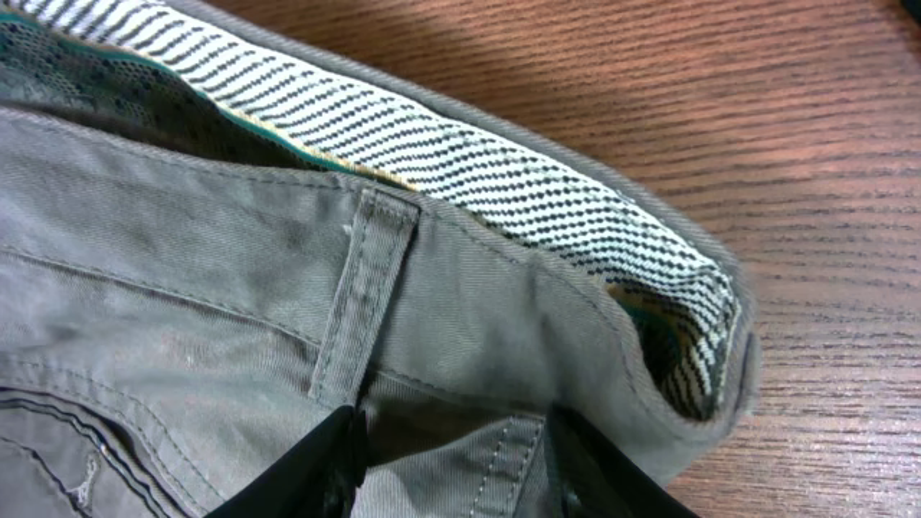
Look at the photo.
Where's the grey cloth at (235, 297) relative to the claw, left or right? Left.
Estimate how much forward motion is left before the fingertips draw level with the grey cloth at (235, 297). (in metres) 0.040 m.
